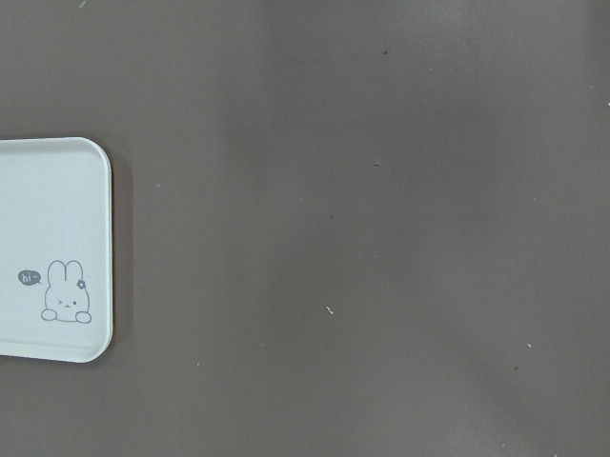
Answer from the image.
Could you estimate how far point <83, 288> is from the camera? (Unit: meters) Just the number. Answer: 0.442
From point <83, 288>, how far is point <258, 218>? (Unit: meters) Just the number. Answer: 0.197
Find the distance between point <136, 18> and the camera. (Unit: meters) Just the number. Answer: 0.423
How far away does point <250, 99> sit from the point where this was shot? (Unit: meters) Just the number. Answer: 0.400
